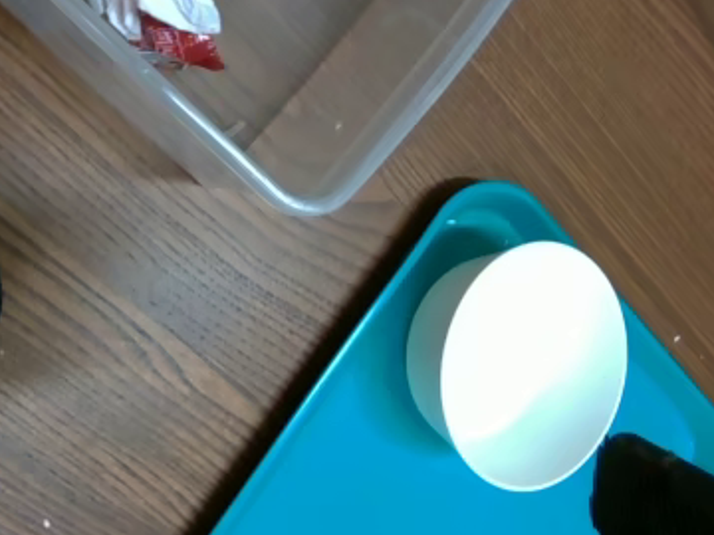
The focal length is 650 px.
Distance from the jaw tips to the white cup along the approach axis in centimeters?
21.4 cm.

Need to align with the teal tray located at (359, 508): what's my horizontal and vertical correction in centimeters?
Right 3.6 cm; down 19.6 cm.

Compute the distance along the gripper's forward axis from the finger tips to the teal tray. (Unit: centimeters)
15.8 cm.

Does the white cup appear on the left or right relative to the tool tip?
Right.

